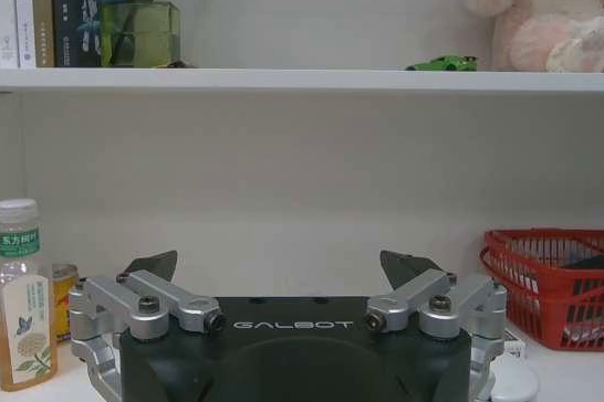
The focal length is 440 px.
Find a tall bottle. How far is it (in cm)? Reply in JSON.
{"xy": [21, 295], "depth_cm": 46.3}
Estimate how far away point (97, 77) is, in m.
0.44
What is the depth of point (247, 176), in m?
0.69
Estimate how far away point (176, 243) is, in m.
0.69
